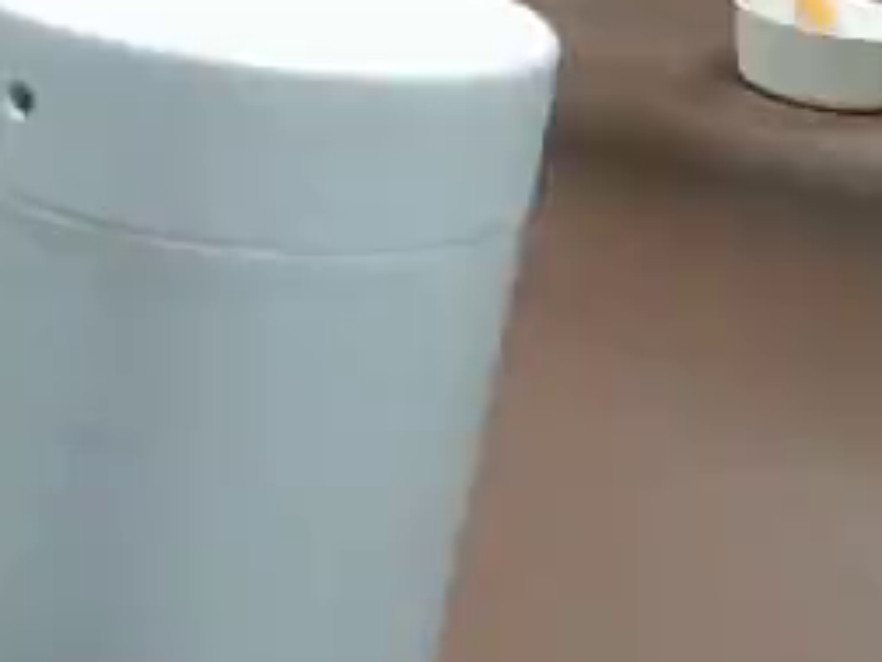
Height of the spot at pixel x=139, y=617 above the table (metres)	0.127
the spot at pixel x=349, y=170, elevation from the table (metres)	0.170
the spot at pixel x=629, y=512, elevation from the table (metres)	0.000
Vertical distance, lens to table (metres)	0.209
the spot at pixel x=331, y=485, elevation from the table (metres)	0.140
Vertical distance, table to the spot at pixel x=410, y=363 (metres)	0.151
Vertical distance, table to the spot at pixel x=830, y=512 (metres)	0.000
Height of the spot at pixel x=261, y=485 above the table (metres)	0.141
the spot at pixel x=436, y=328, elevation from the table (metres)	0.154
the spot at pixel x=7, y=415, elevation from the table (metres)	0.144
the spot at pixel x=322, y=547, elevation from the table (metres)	0.134
